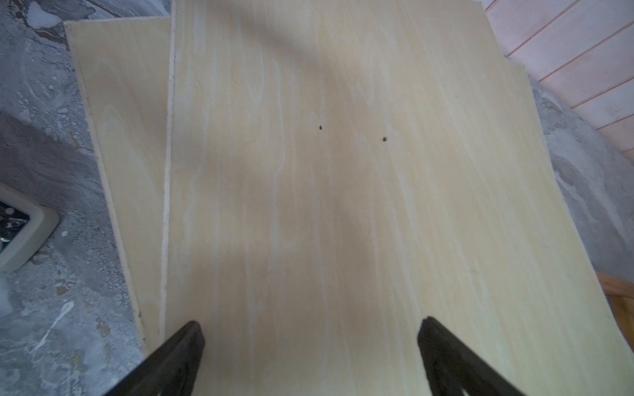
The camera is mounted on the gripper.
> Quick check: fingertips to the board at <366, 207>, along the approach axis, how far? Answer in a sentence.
Moving straight along its axis, the tool tip reaches the level of the board at <366, 207> after 6.5 centimeters.
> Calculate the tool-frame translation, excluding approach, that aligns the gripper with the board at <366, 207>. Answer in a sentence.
The alignment correction needed for the board at <366, 207> in gripper coordinates is 3.6 centimeters to the right and 2.1 centimeters up.
